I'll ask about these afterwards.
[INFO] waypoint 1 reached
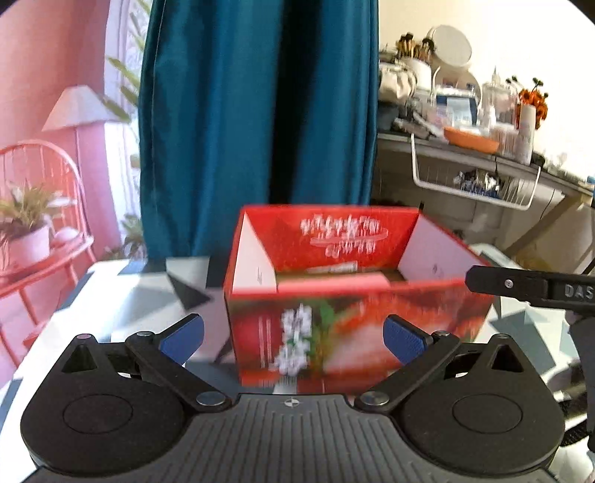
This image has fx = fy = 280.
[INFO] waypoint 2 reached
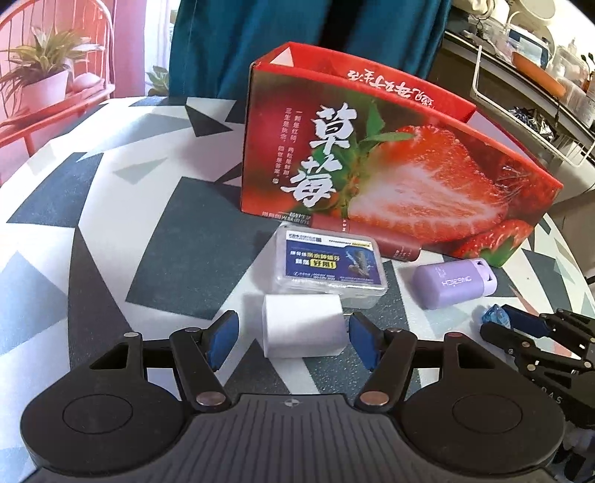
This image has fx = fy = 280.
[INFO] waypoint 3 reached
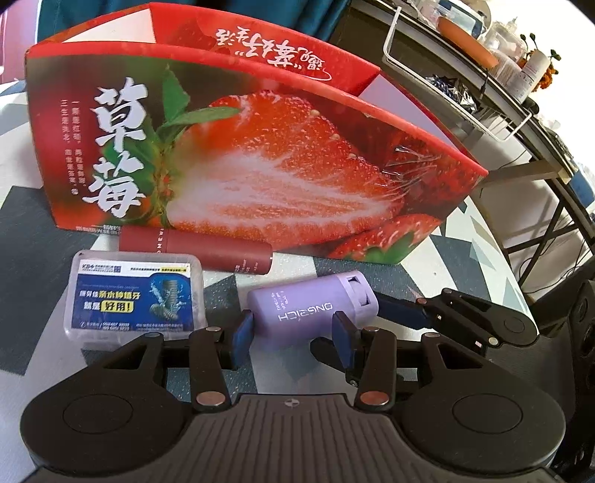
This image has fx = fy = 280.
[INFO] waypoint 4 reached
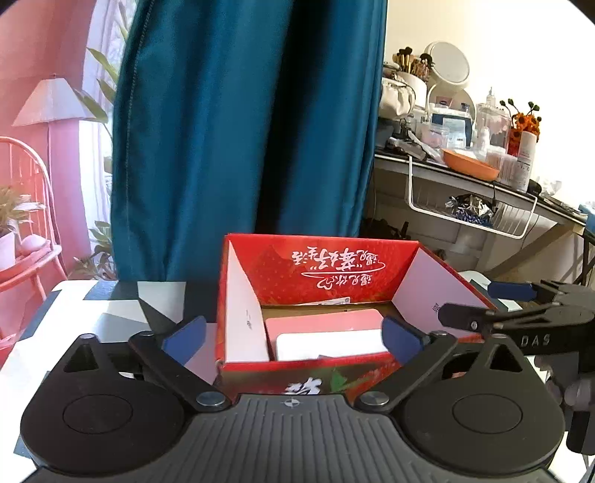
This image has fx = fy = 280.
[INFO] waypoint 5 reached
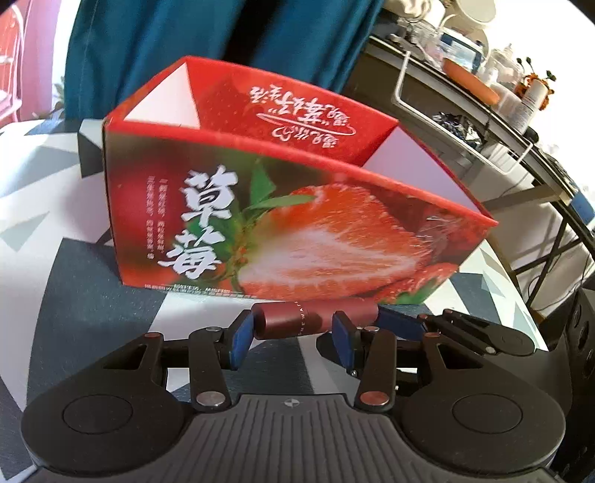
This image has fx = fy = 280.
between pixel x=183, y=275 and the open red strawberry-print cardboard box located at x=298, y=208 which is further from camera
Pixel x=183, y=275.
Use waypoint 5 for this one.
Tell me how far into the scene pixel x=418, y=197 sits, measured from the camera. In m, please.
0.166 m.
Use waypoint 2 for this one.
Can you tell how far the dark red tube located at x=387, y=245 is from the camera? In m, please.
0.225 m.
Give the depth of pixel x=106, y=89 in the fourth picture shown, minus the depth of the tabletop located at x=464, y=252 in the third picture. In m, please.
0.248 m.
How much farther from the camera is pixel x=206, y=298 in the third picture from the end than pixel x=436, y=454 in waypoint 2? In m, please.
0.132 m.
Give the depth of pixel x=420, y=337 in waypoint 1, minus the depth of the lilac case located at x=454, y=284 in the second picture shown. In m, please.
-0.102 m.
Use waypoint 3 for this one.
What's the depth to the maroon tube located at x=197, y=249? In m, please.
0.165 m.
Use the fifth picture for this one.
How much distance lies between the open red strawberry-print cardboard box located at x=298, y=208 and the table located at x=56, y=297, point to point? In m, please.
0.191 m.
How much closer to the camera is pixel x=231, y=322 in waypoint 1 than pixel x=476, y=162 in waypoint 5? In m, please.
0.725 m.
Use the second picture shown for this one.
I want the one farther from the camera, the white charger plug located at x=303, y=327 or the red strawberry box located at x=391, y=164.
The red strawberry box.
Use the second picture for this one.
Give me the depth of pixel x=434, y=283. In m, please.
0.199 m.
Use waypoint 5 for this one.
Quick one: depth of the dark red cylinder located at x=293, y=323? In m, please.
0.154 m.
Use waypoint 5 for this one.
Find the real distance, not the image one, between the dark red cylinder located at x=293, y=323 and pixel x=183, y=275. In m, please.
0.087 m.
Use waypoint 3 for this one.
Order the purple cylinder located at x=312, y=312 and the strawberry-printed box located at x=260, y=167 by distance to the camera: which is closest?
The strawberry-printed box.
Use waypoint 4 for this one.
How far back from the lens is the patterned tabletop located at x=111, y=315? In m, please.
0.360 m.
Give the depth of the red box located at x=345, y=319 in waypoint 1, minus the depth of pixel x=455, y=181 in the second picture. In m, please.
0.054 m.
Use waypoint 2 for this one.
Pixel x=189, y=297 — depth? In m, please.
0.178 m.
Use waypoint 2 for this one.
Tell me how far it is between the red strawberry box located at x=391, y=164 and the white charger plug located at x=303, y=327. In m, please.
0.133 m.
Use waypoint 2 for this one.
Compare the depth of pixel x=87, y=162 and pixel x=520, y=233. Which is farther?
Pixel x=87, y=162.
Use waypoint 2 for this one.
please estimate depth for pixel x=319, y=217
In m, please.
0.226 m.
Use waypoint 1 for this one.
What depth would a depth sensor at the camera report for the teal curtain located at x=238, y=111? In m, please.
0.397 m.
